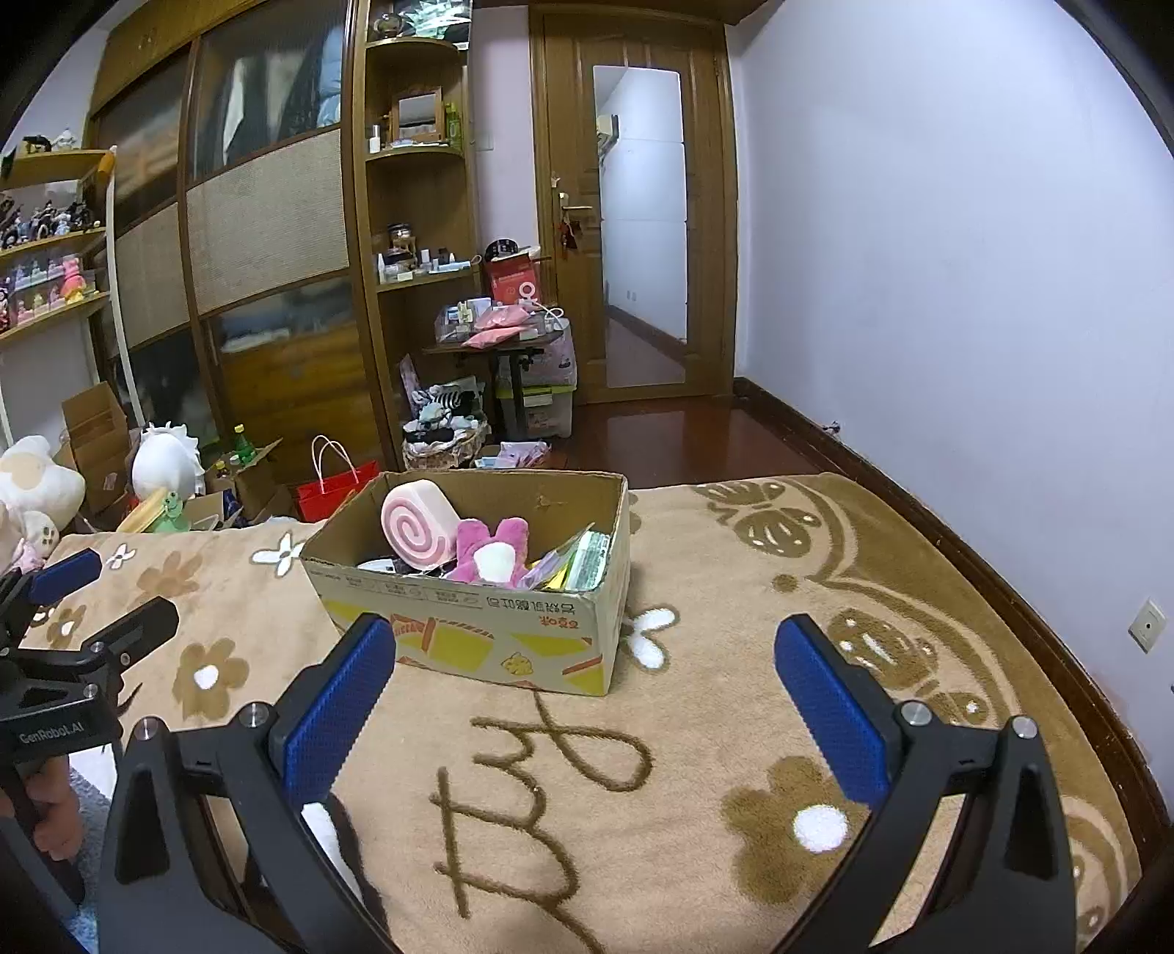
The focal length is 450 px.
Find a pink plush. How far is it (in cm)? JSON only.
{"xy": [483, 558], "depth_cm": 34.5}
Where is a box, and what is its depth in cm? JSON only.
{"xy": [515, 637], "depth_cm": 28.9}
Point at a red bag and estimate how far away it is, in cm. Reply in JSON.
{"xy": [323, 494], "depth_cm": 92.9}
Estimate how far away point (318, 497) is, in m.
0.93
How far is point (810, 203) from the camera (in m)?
1.32
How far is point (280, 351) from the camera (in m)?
1.28
